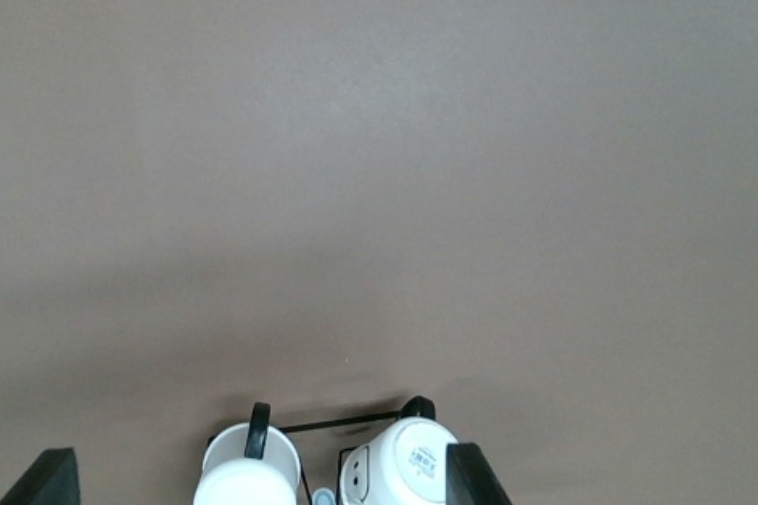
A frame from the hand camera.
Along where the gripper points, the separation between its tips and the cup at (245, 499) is 13 inches.
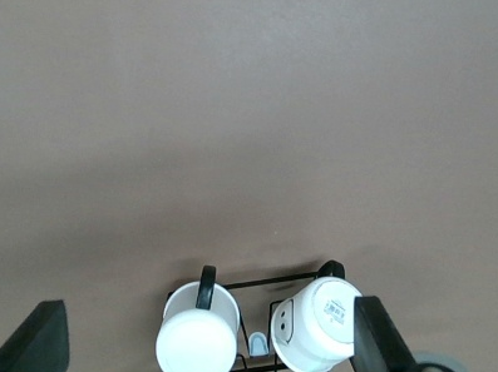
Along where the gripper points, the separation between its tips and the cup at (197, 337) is 13 inches.
